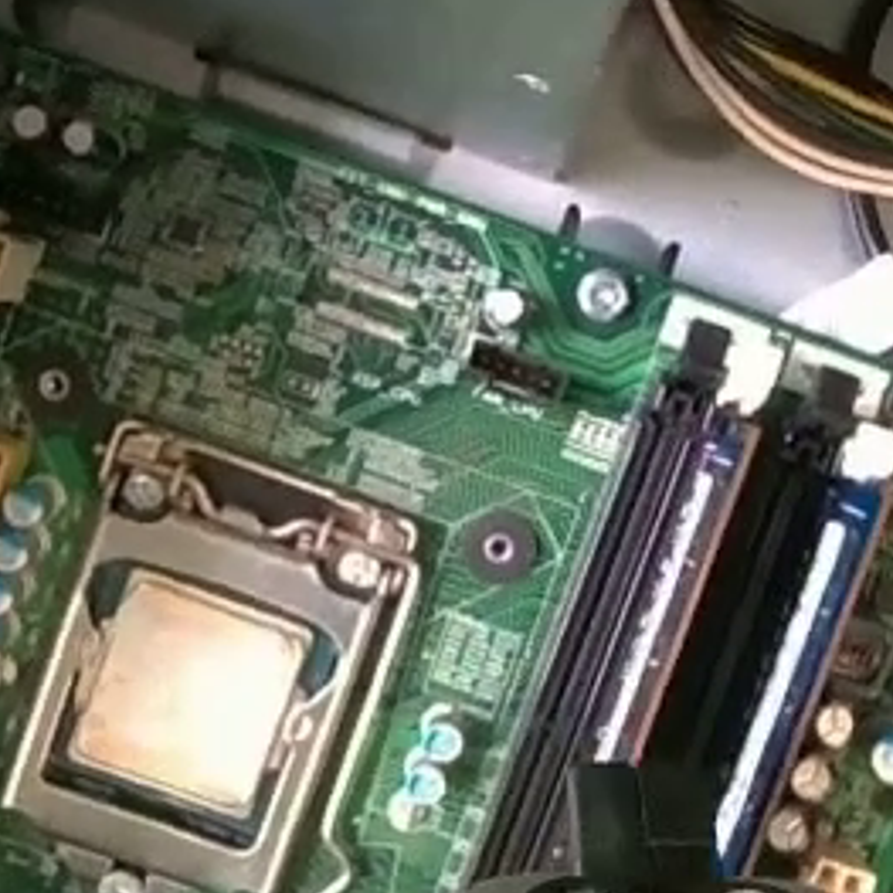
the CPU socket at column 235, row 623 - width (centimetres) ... 5.0
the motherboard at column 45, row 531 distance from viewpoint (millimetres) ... 210
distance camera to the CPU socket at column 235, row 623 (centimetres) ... 21.0
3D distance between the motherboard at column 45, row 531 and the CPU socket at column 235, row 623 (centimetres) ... 3.3
